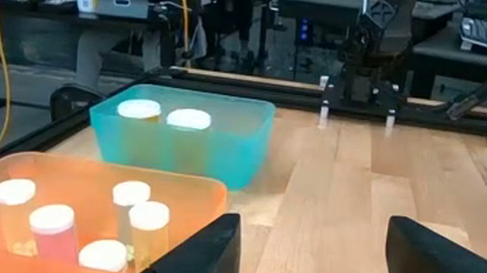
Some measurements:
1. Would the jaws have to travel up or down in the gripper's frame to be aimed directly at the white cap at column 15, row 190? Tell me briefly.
It's down in the gripper's frame.
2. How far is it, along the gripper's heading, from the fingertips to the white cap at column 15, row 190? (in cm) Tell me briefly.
About 19.6cm along the axis.
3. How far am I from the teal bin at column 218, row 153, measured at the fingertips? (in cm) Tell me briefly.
35.9cm from the fingertips.
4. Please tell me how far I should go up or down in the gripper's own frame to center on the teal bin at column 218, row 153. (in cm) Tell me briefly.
Go 9.5cm down.
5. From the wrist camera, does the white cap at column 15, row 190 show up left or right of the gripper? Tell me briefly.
It's left for the white cap at column 15, row 190.
